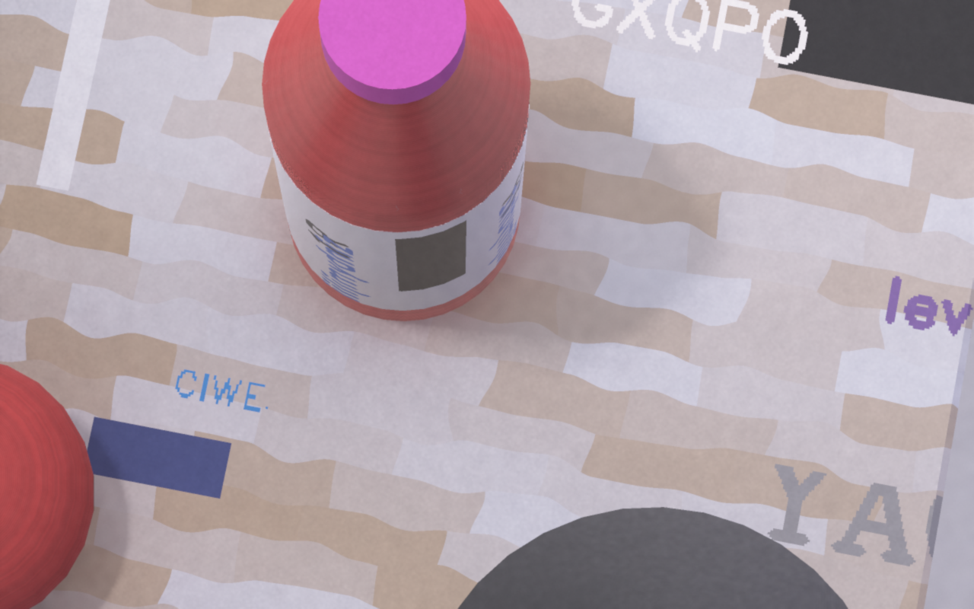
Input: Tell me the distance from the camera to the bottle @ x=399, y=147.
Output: 79.3 cm
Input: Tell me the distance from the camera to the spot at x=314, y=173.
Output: 81.0 cm
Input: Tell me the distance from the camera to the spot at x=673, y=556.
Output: 67.1 cm
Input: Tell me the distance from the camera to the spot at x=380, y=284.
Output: 89.1 cm
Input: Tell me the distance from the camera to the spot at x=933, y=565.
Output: 161.9 cm
